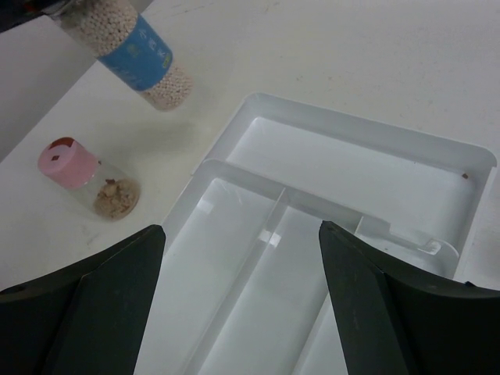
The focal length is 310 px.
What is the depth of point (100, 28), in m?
0.249
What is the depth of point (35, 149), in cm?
51.4
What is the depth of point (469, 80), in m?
0.358
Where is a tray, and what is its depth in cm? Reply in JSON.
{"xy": [242, 306], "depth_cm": 29.7}
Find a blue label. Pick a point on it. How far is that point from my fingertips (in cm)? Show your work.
Where the fingertips would meet: pixel (241, 230), depth ~ 14.9 cm
Blue label: pixel (141, 60), depth ~ 28.2 cm
Ahead = object depth - fingertip depth = 28.2 - 14.9 = 13.3 cm
Right of the fingertips ~ -9.6 cm
Down from the fingertips ~ -13.9 cm
Straight-line distance = sqrt(ahead**2 + right**2 + down**2) = sqrt(13.3**2 + (-9.6)**2 + (-13.9)**2) = 21.5 cm
